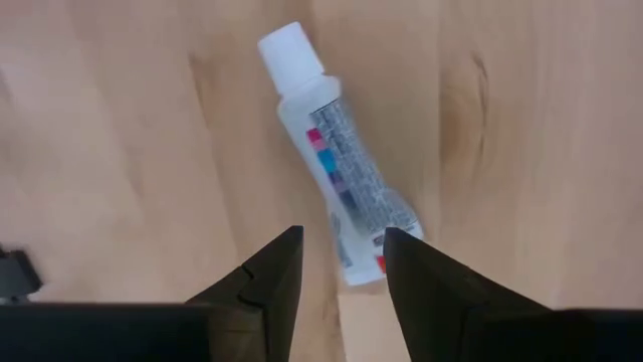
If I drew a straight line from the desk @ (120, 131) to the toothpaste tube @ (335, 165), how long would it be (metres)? Approximately 0.101 m
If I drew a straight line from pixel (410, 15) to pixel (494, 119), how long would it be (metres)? Approximately 0.046 m
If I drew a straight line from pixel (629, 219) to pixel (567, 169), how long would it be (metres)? Approximately 0.031 m
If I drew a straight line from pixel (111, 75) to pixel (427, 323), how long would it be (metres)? Approximately 0.150 m
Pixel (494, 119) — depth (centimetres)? Approximately 11.5 cm
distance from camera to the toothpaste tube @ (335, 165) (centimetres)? Approximately 11.4 cm
